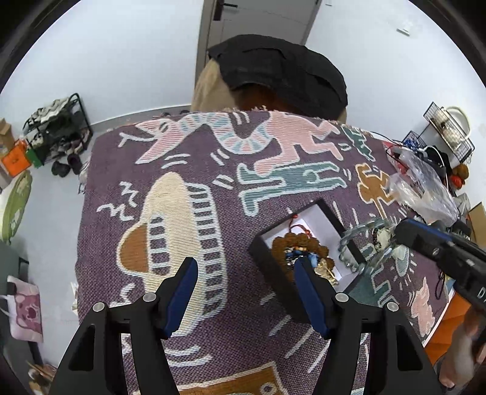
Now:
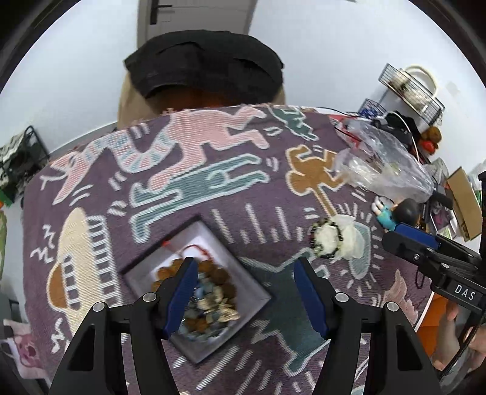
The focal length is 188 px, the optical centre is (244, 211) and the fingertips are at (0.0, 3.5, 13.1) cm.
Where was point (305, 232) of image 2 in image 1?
[370, 231]
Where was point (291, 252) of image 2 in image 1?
[361, 244]
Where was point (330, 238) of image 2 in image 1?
[386, 239]
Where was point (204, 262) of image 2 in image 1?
[312, 239]
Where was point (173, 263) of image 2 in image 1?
[286, 236]
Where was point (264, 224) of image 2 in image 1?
[345, 220]
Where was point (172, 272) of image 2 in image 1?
[288, 242]
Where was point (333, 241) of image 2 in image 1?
[387, 242]
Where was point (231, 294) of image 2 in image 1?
[331, 267]
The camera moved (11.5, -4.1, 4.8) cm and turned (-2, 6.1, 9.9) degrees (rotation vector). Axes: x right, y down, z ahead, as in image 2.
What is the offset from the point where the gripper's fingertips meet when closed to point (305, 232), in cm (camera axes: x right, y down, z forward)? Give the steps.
Same point in image 1: (370, 231)
Lens distortion: too large to triangulate
Depth ~ 26.8 cm
Right of the camera ~ 9.1 cm
Down from the camera ~ 3.1 cm
Offset = (right, down, depth) - fingertips = (9.1, 3.1, 26.8) - (0.0, 3.5, 13.1) = (9.1, -0.4, 13.7) cm
If I closed now, would that point be between the fingertips? no
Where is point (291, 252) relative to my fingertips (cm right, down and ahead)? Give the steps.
Same point in image 1: (361, 244)
Lens distortion: too large to triangulate
Depth ~ 24.8 cm
Right of the camera ~ 6.4 cm
Down from the camera ~ 5.6 cm
Offset = (right, down, depth) - fingertips = (6.4, 5.6, 24.8) - (0.0, 3.5, 13.1) = (6.4, 2.1, 11.7) cm
If I closed now, would that point be between the fingertips? no
